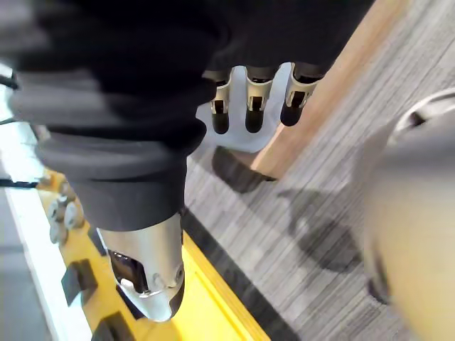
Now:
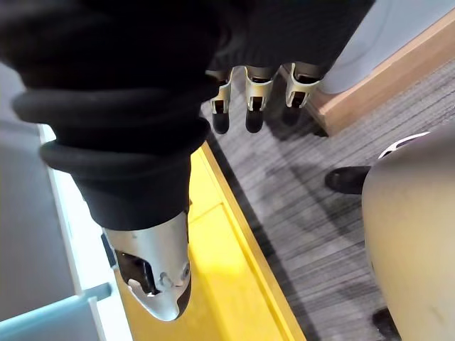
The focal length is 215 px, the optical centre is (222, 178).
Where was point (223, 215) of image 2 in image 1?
[198, 285]
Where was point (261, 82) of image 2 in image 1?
on the gripper
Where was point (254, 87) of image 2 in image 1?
on the gripper
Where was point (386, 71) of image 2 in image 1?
hidden
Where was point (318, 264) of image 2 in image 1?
[315, 306]
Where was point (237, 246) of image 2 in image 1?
[218, 315]
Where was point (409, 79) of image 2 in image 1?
[319, 117]
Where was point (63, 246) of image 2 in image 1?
out of view
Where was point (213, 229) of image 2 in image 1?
[193, 303]
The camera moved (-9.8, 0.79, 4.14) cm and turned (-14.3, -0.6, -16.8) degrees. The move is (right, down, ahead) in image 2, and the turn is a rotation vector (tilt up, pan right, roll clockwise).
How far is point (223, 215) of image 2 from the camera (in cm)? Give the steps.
In image 1: (198, 285)
Lens distortion: small
With the camera's turn undone = (198, 285) rotated by (14.3, 0.6, 16.8) degrees = (182, 215)
Disparity in x = 182 − 223 = -41 px
Pixels from centre = 182 − 222 = -40 px
Depth = (focal length × move right − pixels from centre × move ahead) ÷ disparity = (215 × (-9.8) − (-40) × 4.14) ÷ (-41) = (-2107 − (-165.6)) ÷ (-41) = -1941.4 ÷ (-41) = 47.4 cm
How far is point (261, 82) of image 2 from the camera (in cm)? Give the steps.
In image 1: it moves with the camera, so can't triangulate
Depth by eye ≈ 14.9 cm
